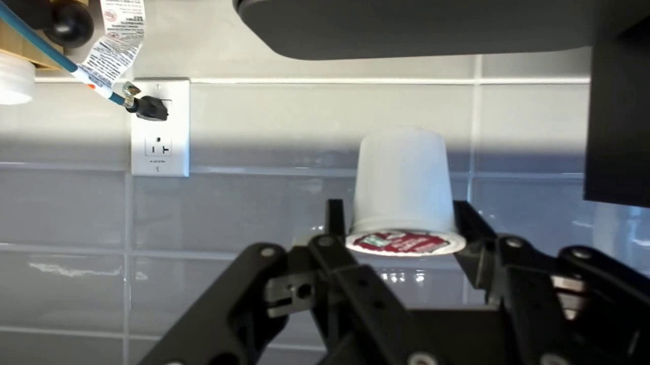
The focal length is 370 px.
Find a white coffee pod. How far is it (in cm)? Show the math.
Position in the image: (403, 177)
Edge pixels: (406, 129), (406, 256)
Size in pixels = 256 - 129 = 127 px
Real size: about 5.6 cm
Distance from the camera = focal length * real size / size in pixels = 370 * 5.6 / 127 = 16.3 cm
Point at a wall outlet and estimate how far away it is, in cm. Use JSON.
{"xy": [160, 126], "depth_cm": 44.1}
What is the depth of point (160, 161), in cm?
44.4
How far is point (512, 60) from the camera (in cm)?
41.4
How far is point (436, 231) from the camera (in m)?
0.144
